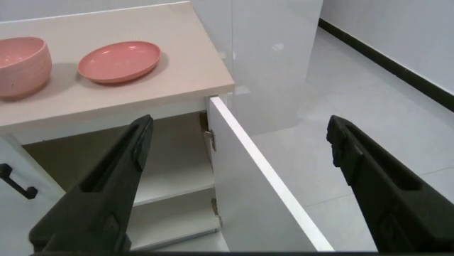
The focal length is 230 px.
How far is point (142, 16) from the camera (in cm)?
72.2
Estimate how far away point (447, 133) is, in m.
1.26
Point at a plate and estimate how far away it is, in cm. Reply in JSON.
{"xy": [118, 61], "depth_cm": 50.8}
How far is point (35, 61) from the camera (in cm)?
39.9
